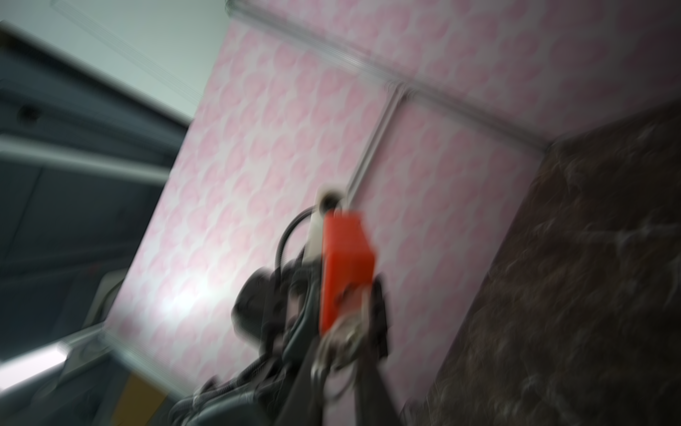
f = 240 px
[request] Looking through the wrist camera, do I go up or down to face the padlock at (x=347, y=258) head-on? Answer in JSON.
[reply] {"result": "up"}
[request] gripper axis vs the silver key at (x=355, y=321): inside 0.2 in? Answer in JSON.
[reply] {"result": false}
